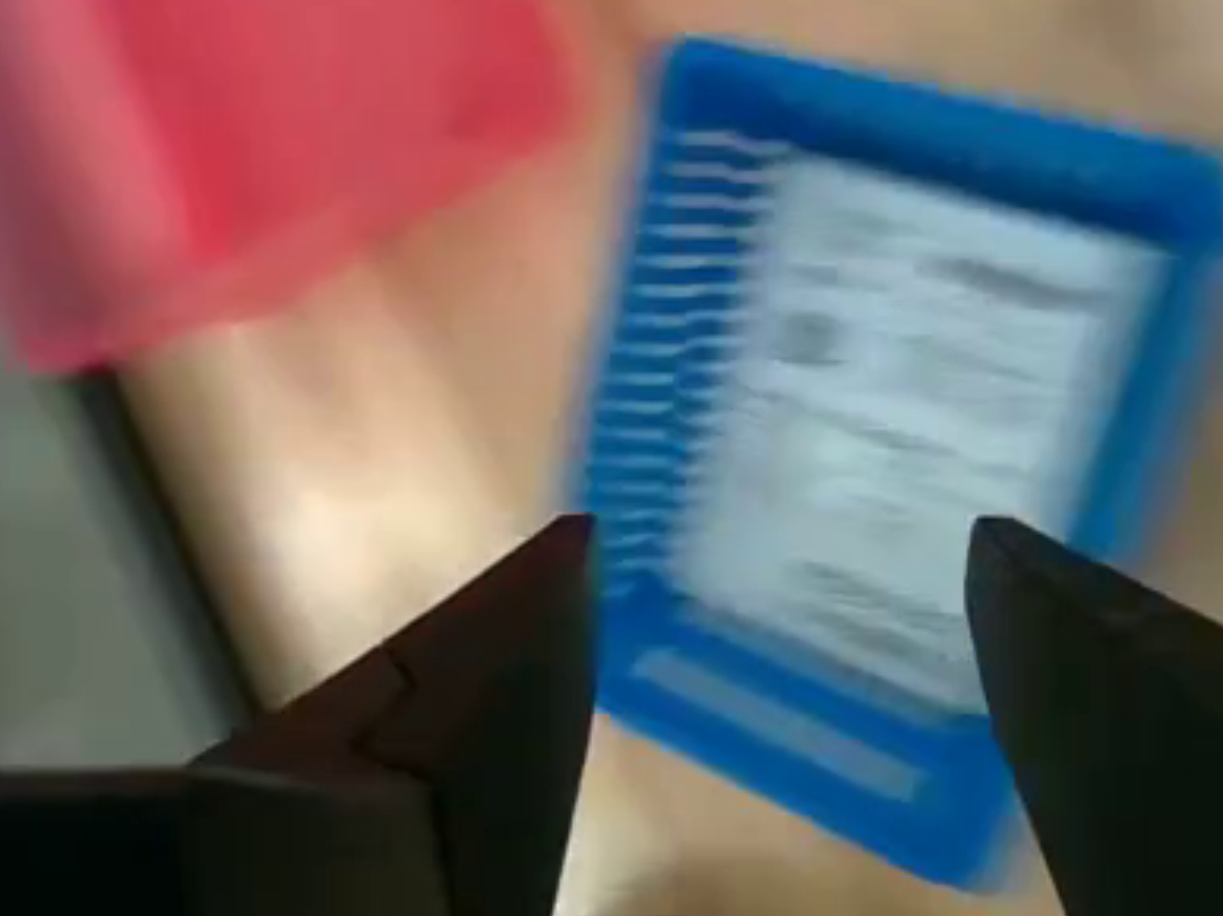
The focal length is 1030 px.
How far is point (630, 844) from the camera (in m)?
0.313
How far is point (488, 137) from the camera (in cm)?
24.4
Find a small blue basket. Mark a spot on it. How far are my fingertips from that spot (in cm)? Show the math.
Where the fingertips would meet: at (790, 561), depth ≈ 11.0 cm
Small blue basket: at (892, 450), depth ≈ 22.2 cm
Forward = object depth - fingertip depth = 22.2 - 11.0 = 11.2 cm
Right of the fingertips ≈ 3.3 cm
Down from the fingertips ≈ -0.4 cm
Total distance = √(forward² + right² + down²) = √(11.2² + 3.3² + (-0.4)²) = 11.7 cm
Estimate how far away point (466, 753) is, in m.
0.063
